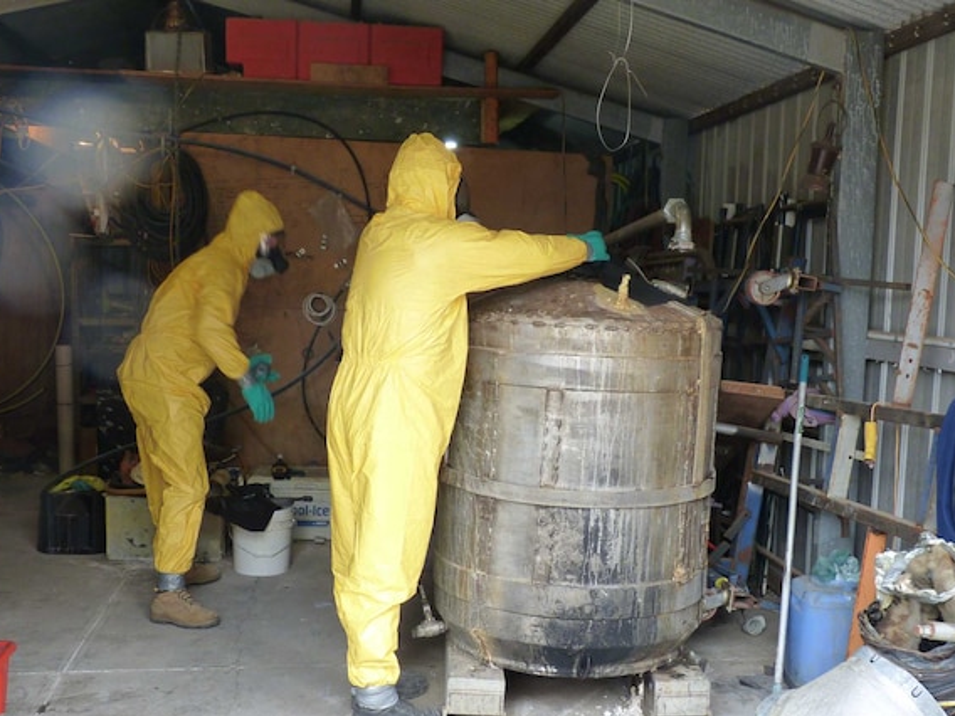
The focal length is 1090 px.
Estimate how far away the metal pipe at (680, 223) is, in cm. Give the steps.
Endpoints: (673, 197), (684, 252)
Real size ≈ 20.4 cm
Size in pixels = √((684 - 673)² + (252 - 197)²) = 56 px
Depth = focal length · real size / size in pixels = 1090 · 20.4 / 56 = 397.1 cm
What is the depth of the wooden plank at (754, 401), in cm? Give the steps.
Endpoints: (720, 382), (791, 393)
Real size ≈ 32.6 cm
Size in pixels = √((791 - 720)² + (393 - 382)²) = 72 px
Depth = focal length · real size / size in pixels = 1090 · 32.6 / 72 = 493.5 cm
